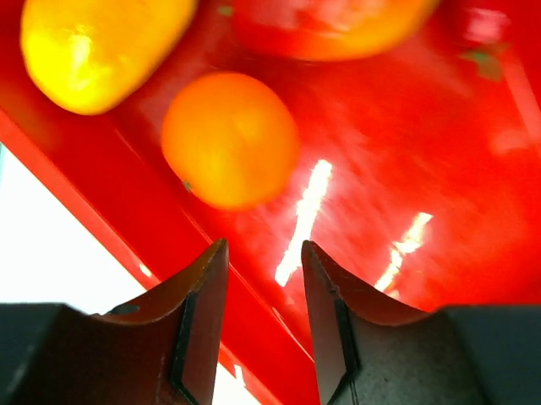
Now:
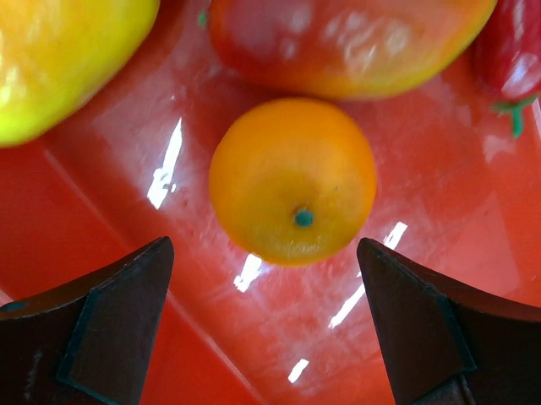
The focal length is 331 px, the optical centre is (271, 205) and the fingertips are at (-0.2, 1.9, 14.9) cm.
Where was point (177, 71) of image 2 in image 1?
[209, 55]
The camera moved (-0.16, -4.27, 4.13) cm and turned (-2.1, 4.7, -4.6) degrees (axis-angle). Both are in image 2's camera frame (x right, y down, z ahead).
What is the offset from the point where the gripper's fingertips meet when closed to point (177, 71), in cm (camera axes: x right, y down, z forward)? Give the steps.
In image 1: (209, 55)
Lens distortion: small
With the camera's turn undone = (209, 55) rotated by (2.1, -4.7, 4.6) degrees = (192, 31)
Parallax in y = 31 - 71 = -40 px
Pixels from centre = 31 - 205 = -174 px
Depth = (focal length × move down - pixels from centre × move ahead) / parallax = (331 × (-4.27) - (-174) × 4.13) / (-40) = (-1413.37 - (-718.62)) / (-40) = -694.75 / (-40) = 17.4 cm
Right of the camera = (x - centre x) × depth / focal length = (177 - 271) × 17.4 / 331 = -4.9 cm
Down from the camera = (y - centre y) × depth / focal length = (71 - 205) × 17.4 / 331 = -7.0 cm
Offset = (right, down, depth) - fingertips = (-4.9, -7.0, 17.4) - (-0.2, 1.9, 14.9) = (-4.7, -8.9, 2.5) cm
Would the fingertips close on that exact spot? no
